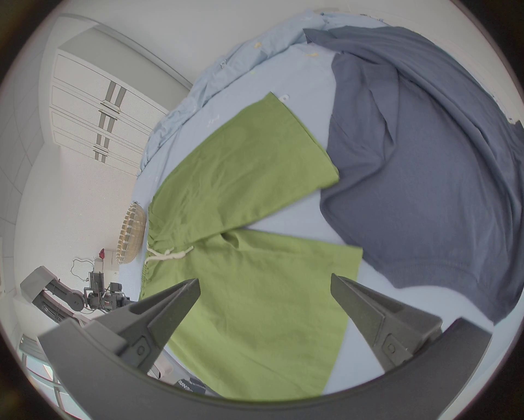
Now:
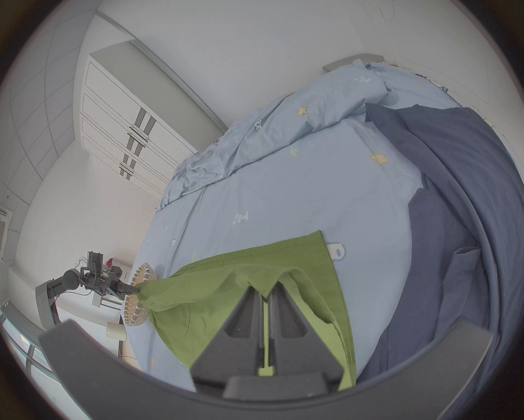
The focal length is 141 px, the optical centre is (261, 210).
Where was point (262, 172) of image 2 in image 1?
[228, 91]
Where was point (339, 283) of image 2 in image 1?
[287, 109]
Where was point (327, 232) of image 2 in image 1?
[276, 92]
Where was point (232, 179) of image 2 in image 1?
[205, 107]
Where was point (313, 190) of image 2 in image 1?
[265, 82]
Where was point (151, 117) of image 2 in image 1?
[122, 88]
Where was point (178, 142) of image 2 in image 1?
[149, 107]
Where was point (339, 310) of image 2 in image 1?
[289, 120]
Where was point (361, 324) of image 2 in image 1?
[309, 121]
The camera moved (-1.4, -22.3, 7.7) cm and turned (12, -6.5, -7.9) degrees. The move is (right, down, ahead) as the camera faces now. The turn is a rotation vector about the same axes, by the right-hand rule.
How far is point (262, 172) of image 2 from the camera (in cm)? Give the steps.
In image 1: (228, 91)
Lens distortion: too large to triangulate
Depth ≈ 41.5 cm
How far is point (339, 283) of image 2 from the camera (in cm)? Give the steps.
In image 1: (287, 109)
Lens distortion: too large to triangulate
Depth ≈ 16.6 cm
